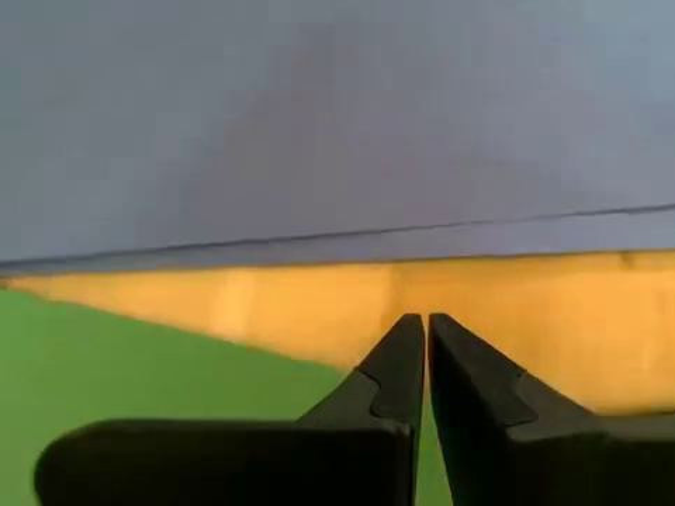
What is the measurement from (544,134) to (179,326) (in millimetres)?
116

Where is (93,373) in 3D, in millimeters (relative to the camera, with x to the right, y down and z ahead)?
(-66, 33, 131)

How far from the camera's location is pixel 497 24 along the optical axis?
133 millimetres

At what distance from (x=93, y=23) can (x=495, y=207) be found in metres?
0.138

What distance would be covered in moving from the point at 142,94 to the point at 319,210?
0.066 meters

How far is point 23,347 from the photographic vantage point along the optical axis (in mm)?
135

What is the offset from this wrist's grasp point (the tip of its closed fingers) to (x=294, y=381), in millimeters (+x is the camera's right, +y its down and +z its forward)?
(-33, 14, 15)

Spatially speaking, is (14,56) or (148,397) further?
(14,56)

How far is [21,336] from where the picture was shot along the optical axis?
0.445 ft

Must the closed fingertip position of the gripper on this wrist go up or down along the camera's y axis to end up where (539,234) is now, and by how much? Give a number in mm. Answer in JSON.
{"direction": "up", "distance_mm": 25}

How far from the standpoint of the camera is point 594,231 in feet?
0.390

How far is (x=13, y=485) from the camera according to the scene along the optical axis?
12.8cm

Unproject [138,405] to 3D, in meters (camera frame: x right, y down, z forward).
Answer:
(-0.053, 0.041, 0.127)

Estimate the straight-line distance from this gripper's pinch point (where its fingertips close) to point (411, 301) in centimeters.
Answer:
1.7

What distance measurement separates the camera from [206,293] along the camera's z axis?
0.131 m

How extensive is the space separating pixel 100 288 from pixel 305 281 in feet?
0.192

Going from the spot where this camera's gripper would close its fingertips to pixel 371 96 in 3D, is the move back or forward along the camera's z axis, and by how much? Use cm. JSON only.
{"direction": "forward", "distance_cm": 2.7}

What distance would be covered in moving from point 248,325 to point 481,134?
0.085 meters

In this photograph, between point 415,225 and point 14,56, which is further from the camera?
point 14,56

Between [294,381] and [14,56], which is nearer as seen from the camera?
[294,381]

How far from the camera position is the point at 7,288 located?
0.139m

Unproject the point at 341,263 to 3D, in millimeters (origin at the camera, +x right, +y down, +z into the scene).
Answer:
(1, 3, 127)

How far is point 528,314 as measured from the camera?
0.118 metres

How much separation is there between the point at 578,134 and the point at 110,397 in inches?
5.87

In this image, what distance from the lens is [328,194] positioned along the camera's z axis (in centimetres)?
13.1
